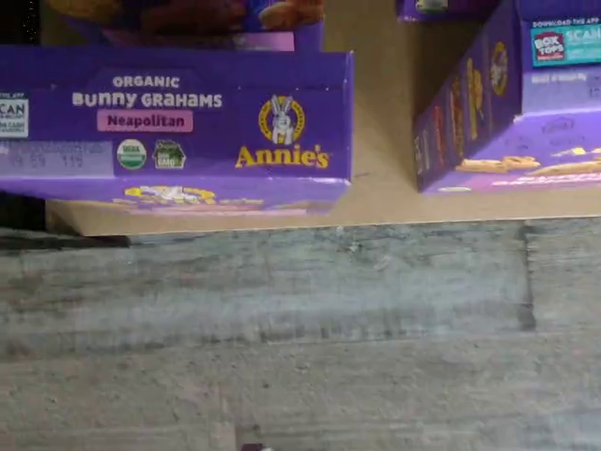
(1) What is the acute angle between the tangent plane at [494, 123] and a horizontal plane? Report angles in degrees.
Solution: 90°.
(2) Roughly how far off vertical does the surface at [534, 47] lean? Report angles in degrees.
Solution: 85°.
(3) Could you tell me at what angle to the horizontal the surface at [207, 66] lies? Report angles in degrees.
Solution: 3°.
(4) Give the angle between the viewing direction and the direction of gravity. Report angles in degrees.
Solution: 6°.
